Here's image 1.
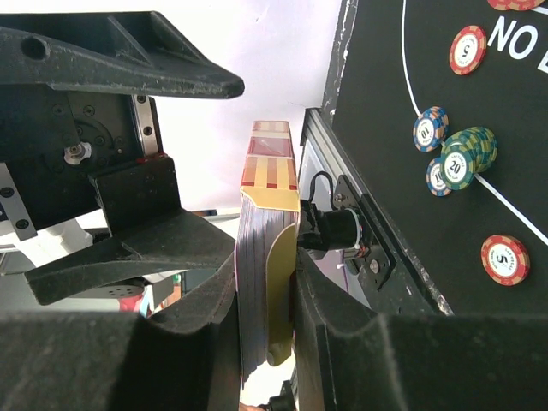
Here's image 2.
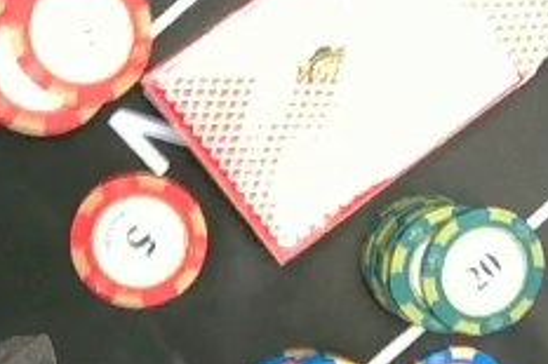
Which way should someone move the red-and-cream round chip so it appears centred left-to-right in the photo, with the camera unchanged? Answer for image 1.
Left.

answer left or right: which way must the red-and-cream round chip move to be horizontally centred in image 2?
Right.

